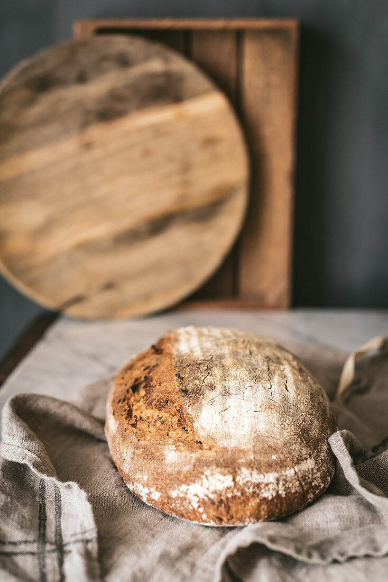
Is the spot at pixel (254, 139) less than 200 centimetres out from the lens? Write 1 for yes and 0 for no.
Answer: 1
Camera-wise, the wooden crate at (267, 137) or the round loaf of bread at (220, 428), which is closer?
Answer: the round loaf of bread
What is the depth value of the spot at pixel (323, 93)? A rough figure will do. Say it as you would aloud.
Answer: one hundred seven centimetres
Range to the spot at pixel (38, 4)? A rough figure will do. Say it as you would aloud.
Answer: one hundred six centimetres
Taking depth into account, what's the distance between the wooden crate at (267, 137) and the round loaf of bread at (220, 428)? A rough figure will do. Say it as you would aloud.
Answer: fifty-eight centimetres
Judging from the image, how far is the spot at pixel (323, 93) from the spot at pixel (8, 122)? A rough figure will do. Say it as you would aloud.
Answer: forty-eight centimetres
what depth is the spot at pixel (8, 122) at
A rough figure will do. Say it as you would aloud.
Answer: one hundred centimetres
